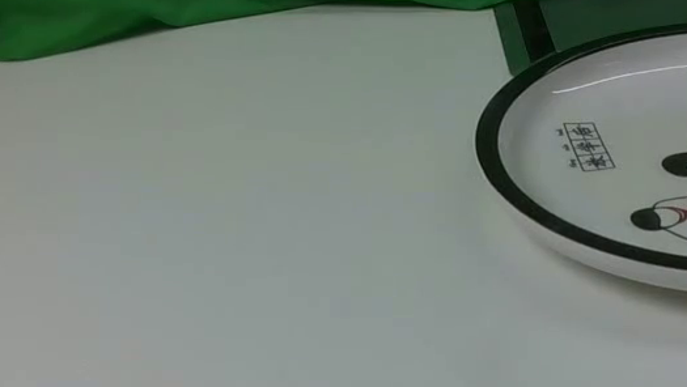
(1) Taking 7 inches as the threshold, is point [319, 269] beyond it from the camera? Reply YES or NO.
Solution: YES
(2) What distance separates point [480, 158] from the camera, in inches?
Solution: 16.7
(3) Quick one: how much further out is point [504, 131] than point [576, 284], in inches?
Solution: 2.3
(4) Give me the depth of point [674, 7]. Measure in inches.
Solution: 22.5
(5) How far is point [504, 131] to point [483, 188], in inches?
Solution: 0.9
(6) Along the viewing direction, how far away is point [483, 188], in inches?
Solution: 17.8
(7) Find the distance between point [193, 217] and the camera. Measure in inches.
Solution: 18.0
